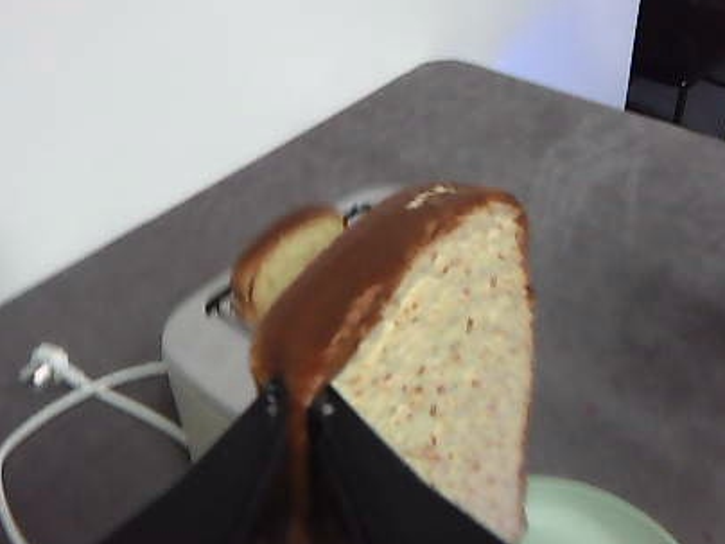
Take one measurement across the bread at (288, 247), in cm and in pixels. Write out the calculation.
True size ≈ 9.3 cm
Endpoints: (235, 304), (326, 207)
Size in the image = sqrt((326 - 235)^2 + (304 - 207)^2) = 133 px
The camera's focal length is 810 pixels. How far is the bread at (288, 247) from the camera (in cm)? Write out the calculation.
Distance from the camera = focal length * true size / size in the image = 810 * 9.3 / 133 = 56.6 cm
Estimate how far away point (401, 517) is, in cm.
8.7
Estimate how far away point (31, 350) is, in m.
0.815
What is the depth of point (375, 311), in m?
0.135
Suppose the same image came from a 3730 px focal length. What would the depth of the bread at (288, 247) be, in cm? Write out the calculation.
Distance from the camera = focal length * true size / size in the image = 3730 * 9.3 / 133 = 260.8 cm
